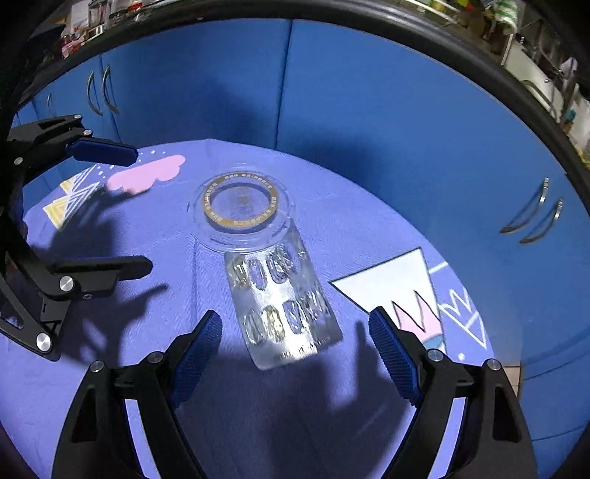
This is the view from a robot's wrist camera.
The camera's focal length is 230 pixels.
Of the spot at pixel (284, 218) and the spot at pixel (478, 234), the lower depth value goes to the spot at pixel (284, 218).
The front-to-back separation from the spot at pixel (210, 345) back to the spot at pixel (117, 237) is 40 millimetres.
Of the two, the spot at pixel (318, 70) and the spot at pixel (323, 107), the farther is the spot at pixel (323, 107).
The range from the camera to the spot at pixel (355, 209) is 186 millimetres.
